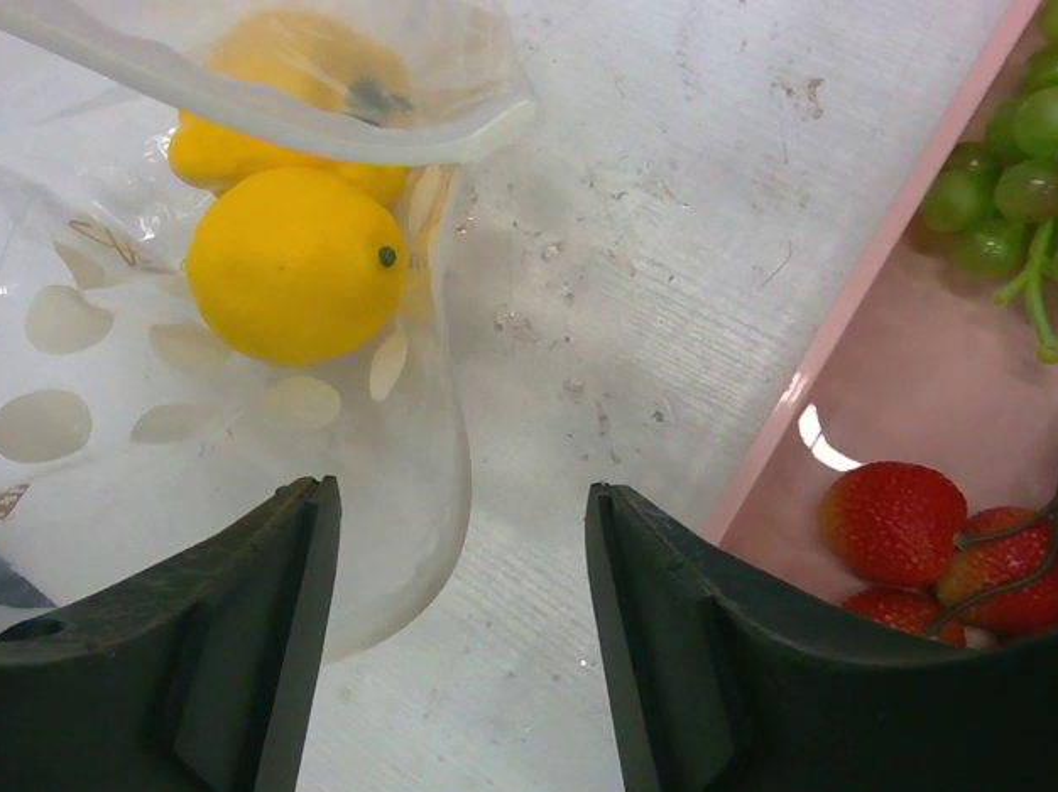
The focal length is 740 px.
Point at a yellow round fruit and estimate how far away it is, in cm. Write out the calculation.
Location: (298, 244)
Opposite edges: (186, 265), (406, 265)
Apparent span = 406 - 186 = 220 px
True span ~ 7.5 cm
Depth = focal length * true span / apparent span = 740 * 7.5 / 220 = 25.2 cm
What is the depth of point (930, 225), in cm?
23.0
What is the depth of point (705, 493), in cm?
26.7
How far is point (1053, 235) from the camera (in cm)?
21.4
